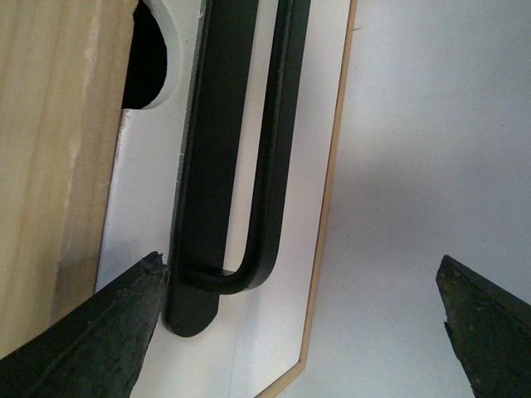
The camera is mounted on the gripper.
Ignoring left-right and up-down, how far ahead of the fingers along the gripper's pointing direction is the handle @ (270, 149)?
29 millimeters
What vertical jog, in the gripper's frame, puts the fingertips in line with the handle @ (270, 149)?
up by 26 millimeters
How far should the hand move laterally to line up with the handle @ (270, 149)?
left by 9 millimeters
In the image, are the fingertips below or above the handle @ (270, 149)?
below
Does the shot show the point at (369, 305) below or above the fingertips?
below
